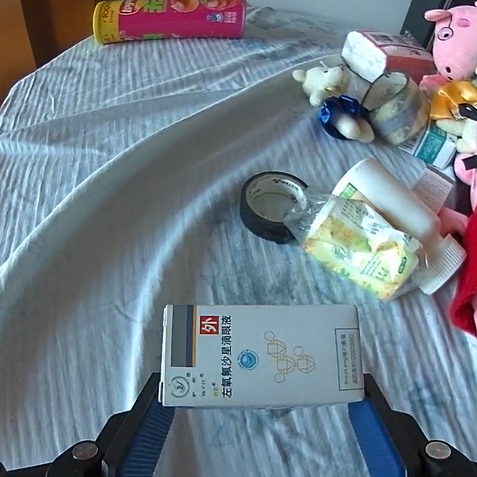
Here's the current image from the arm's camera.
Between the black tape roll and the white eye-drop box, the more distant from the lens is the black tape roll.
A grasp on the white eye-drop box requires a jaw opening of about 0.030 m.
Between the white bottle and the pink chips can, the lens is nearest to the white bottle.
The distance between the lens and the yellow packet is 0.223 m.
